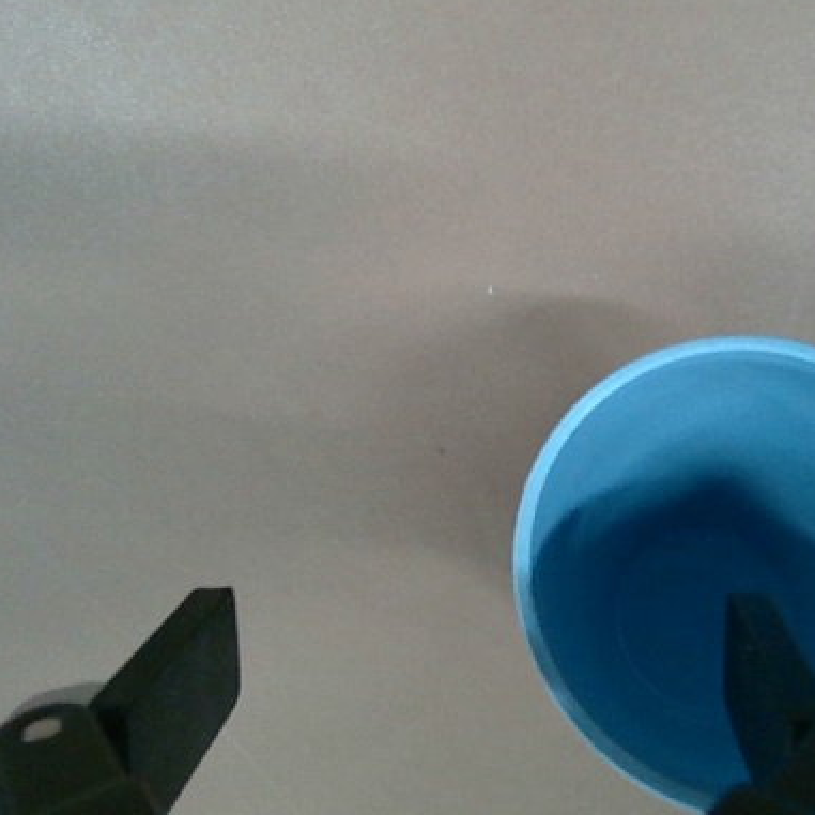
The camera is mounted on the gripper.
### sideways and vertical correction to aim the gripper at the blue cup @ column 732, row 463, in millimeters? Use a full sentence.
You point straight at the blue cup after moving 54 millimetres right and 31 millimetres up.

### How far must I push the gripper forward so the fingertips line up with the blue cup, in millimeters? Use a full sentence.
Along where the gripper points, the separation between its tips and the blue cup is 21 millimetres.

